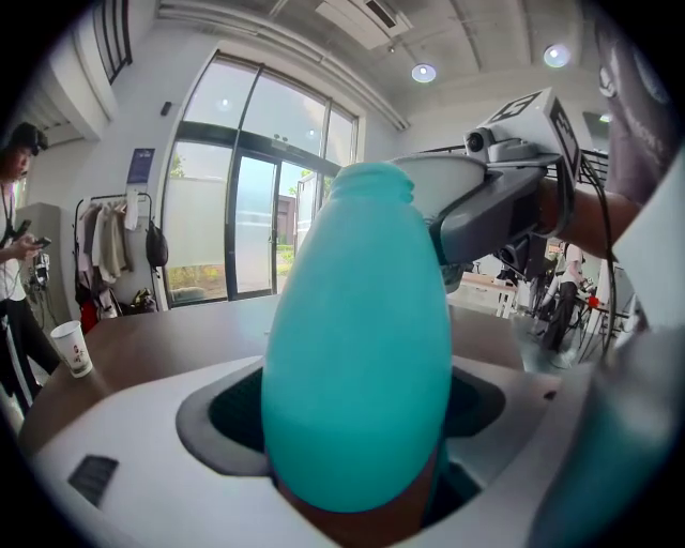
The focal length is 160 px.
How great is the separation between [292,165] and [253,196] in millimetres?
956

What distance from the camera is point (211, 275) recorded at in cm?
193.0

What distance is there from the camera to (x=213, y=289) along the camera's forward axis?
1.977 meters

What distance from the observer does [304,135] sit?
236.7 cm

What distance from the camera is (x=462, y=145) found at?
8.390 ft

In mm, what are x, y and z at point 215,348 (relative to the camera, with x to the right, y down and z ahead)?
(-264, 151, 260)

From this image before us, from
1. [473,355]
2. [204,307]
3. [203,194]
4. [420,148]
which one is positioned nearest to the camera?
[473,355]

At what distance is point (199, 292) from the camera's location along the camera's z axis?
6.054 feet

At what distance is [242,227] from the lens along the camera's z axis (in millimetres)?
2114

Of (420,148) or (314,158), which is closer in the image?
(314,158)

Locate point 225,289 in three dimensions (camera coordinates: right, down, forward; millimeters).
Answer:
(-1803, 225, 2098)

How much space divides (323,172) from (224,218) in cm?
195.8

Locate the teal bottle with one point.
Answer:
(360,343)

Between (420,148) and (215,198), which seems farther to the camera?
(420,148)

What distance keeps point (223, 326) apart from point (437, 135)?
5.067 metres

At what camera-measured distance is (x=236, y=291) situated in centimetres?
217.0

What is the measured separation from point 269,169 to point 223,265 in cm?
166.2

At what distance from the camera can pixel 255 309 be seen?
0.468m
